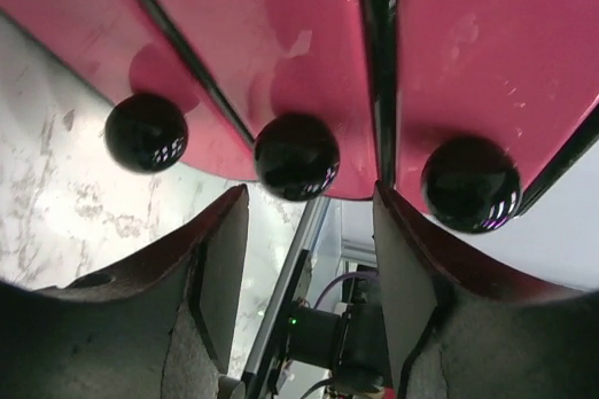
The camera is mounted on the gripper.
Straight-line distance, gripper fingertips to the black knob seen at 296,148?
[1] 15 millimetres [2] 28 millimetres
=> [1]
